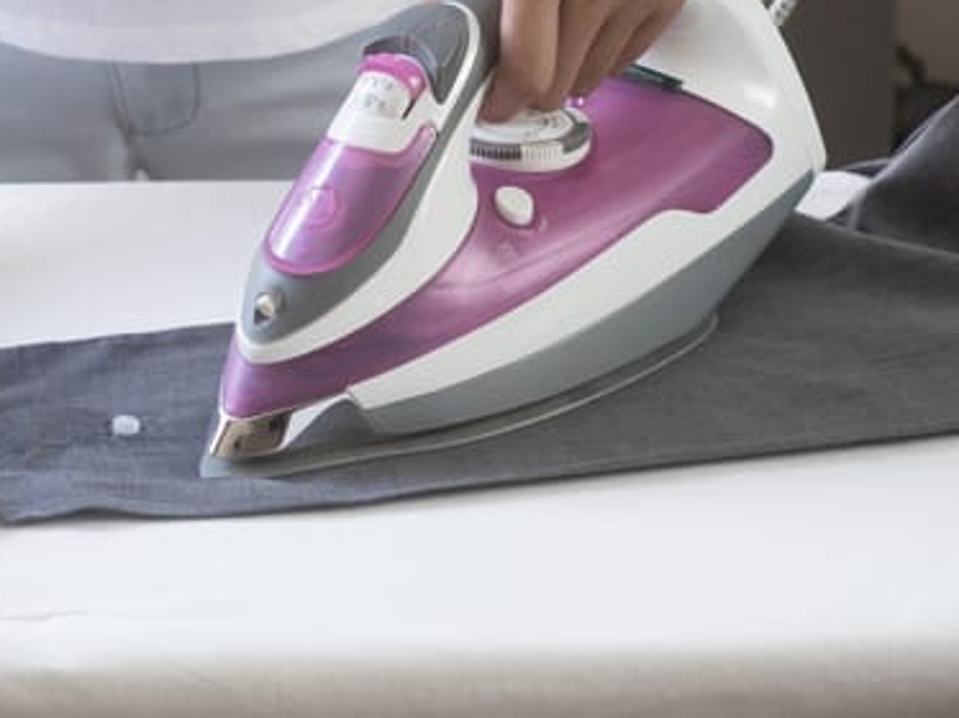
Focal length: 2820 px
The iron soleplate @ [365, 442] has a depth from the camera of 999 mm.
